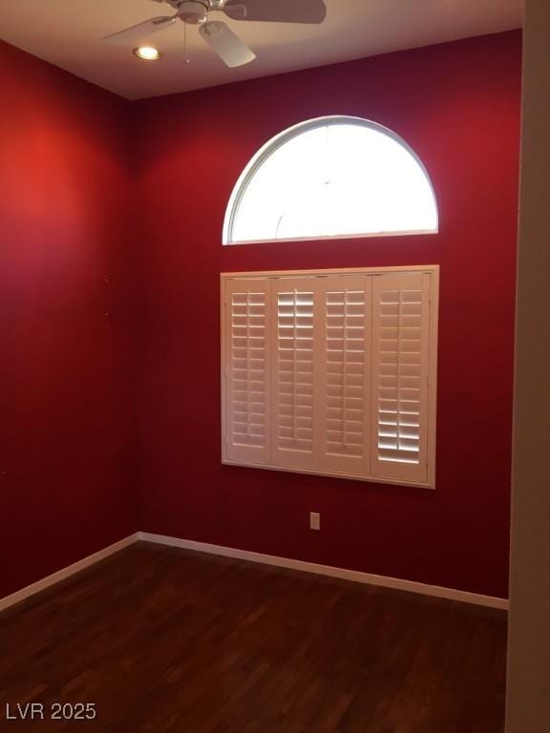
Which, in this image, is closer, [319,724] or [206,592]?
[319,724]

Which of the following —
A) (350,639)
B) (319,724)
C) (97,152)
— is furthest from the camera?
(97,152)

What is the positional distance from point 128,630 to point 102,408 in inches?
55.5

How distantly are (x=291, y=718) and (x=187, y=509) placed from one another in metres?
1.88

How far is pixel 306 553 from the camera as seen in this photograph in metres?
3.67

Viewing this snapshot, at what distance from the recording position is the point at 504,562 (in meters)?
3.18

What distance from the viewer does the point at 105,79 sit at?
3.67 metres

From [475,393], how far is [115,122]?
281 cm

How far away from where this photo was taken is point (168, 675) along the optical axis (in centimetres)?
260

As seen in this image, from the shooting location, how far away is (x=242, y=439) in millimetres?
3807

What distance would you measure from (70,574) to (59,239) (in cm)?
199

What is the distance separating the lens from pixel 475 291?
3.17 m

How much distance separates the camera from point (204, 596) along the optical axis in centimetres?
336

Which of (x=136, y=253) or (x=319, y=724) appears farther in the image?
(x=136, y=253)

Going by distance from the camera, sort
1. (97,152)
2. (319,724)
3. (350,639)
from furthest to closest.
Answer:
(97,152) → (350,639) → (319,724)

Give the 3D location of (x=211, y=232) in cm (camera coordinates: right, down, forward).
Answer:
(-41, -86, 385)

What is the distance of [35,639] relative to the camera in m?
2.88

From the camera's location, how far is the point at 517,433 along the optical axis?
1.00 meters

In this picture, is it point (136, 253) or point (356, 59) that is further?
point (136, 253)

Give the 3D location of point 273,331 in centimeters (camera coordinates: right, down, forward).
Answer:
(-1, -21, 367)

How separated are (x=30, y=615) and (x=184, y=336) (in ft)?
6.05

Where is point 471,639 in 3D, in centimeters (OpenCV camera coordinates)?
(94, 131, 289)

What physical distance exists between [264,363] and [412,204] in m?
1.27
